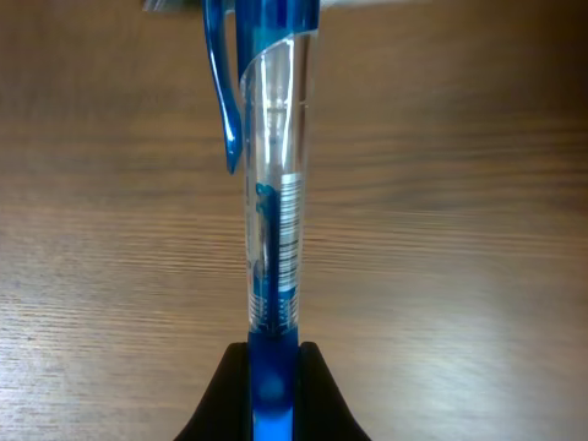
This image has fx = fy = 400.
Seen from the camera, the point at (x=226, y=136) lies at a depth of 154 millimeters.
Relative to the camera, the point at (x=491, y=262) is deeper than the point at (x=224, y=128) by 23 millimeters.
Between the point at (x=107, y=408) and the point at (x=15, y=129), the object deeper in the scene is the point at (x=107, y=408).
Going straight from the point at (x=524, y=206) to the point at (x=15, y=129) covers 208 millimeters.
The camera is separated from the point at (x=45, y=289) by 166 millimeters.
